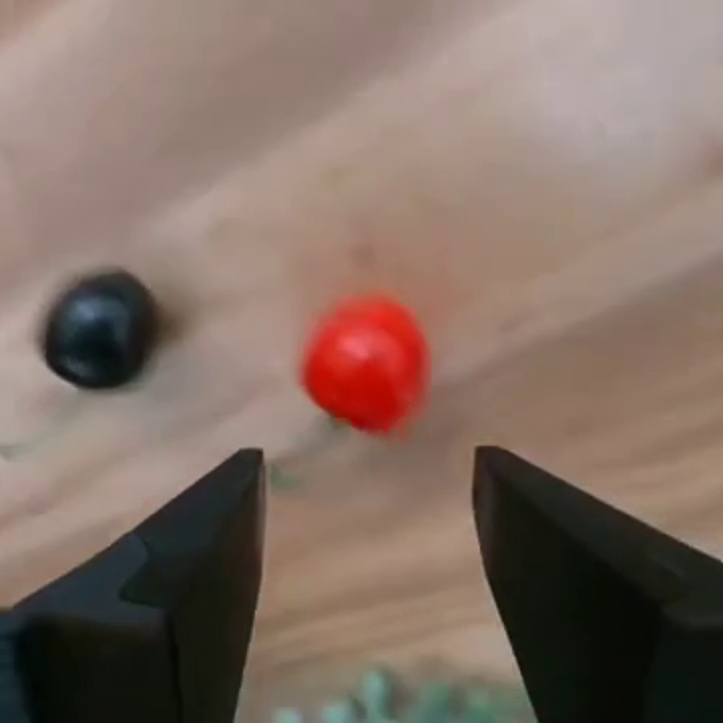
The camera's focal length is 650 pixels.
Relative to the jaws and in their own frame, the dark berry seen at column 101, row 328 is 2 inches to the left, 1 inch up and 1 inch forward.
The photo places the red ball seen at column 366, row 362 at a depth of 5 inches.
